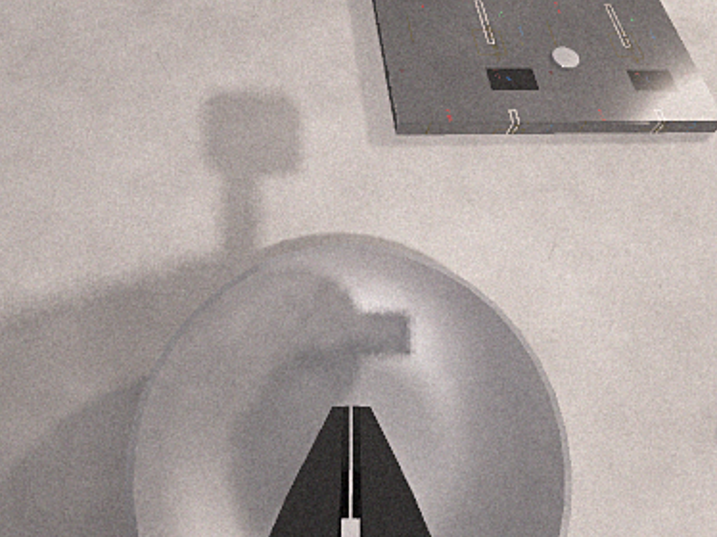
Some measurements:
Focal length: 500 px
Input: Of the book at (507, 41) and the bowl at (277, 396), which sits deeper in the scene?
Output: The book is further away.
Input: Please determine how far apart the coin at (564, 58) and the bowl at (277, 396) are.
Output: Roughly 287 mm.
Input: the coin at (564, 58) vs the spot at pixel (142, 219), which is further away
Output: The coin at (564, 58) is more distant.
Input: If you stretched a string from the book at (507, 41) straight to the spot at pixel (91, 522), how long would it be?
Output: I get 357 mm.
